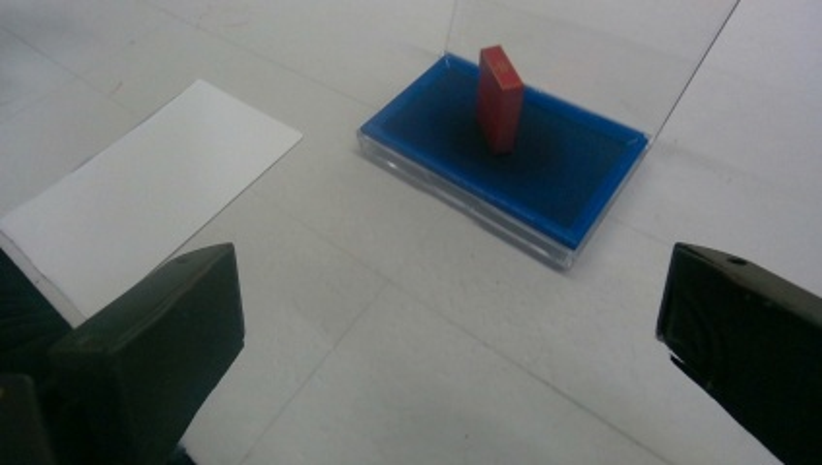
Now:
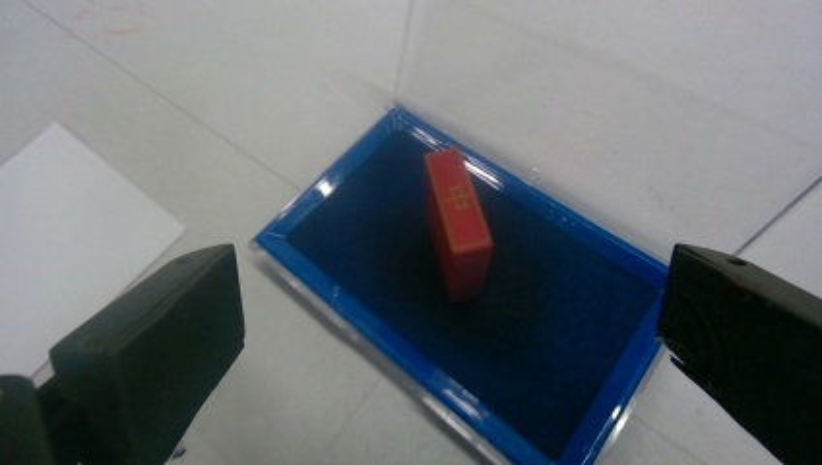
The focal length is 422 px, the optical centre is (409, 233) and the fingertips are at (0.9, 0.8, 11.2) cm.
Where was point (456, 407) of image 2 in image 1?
[501, 205]
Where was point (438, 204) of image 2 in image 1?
[490, 71]
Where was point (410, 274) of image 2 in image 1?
[466, 141]
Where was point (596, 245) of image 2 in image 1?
[586, 123]
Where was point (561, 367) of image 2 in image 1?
[567, 183]
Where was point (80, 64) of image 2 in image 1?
[209, 45]
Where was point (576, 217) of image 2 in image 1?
[572, 107]
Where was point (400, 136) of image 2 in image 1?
[450, 72]
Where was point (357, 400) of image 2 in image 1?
[434, 220]
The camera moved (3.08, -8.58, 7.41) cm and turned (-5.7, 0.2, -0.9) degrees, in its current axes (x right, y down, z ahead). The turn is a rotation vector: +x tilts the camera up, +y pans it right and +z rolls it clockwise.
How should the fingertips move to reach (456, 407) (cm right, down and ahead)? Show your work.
Same point in image 1: (501, 205)
Lens distortion: small
Corrected for the turn = (501, 205) rotated by (5.7, -0.2, 0.9) degrees = (501, 164)
Disparity in y = 164 − 407 = -243 px
Pixels from centre = 164 − 233 = -69 px
Depth = (focal length × move down − pixels from centre × move ahead) / disparity = (422 × (-8.58) − (-69) × 7.41) / (-243) = (-3620.76 − (-511.29)) / (-243) = -3109.47 / (-243) = 12.8 cm
Right of the camera = (x − centre x) × depth / focal length = (456 − 409) × 12.8 / 422 = 1.4 cm
Down from the camera = (y − centre y) × depth / focal length = (407 − 233) × 12.8 / 422 = 5.3 cm
Offset = (right, down, depth) − fingertips = (1.4, 5.3, 12.8) − (0.9, 0.8, 11.2) = (0.5, 4.5, 1.6) cm
Would the fingertips close on that exact spot? no
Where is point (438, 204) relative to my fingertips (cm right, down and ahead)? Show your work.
Same point in image 1: (490, 71)
Lens distortion: small
Corrected for the turn = (490, 71) rotated by (5.7, -0.2, 0.9) degrees = (495, 22)
Disparity in y = 22 − 204 = -182 px
Pixels from centre = 22 − 233 = -211 px
Depth = (focal length × move down − pixels from centre × move ahead) / disparity = (422 × (-8.58) − (-211) × 7.41) / (-182) = (-3620.76 − (-1563.51)) / (-182) = -2057.25 / (-182) = 11.3 cm
Right of the camera = (x − centre x) × depth / focal length = (438 − 409) × 11.3 / 422 = 0.8 cm
Down from the camera = (y − centre y) × depth / focal length = (204 − 233) × 11.3 / 422 = -0.8 cm
Offset = (right, down, depth) − fingertips = (0.8, -0.8, 11.3) − (0.9, 0.8, 11.2) = (-0.1, -1.6, 0.1) cm
Would the fingertips close on that exact spot? maybe
